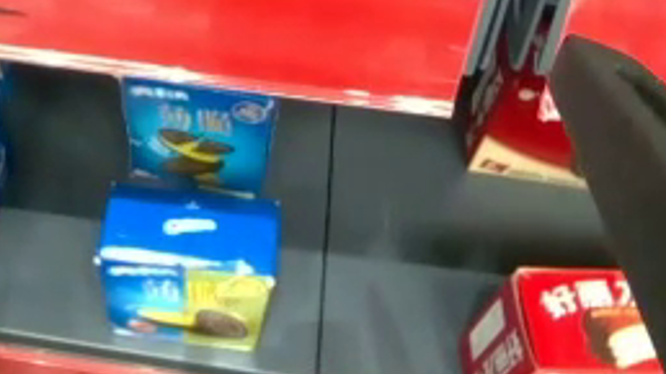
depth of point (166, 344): 58.4 cm
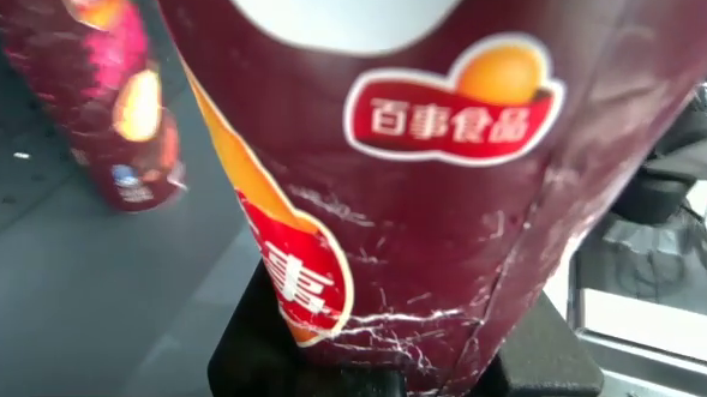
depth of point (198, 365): 22.6 cm
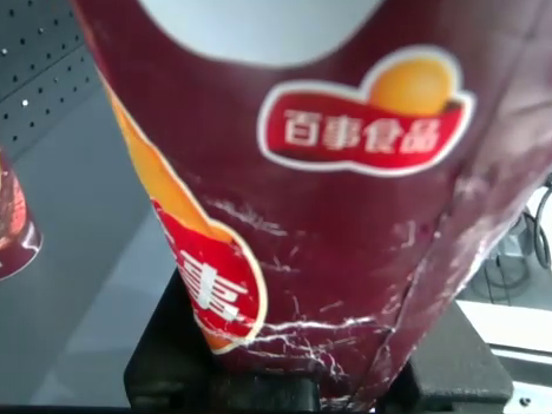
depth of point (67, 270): 29.1 cm
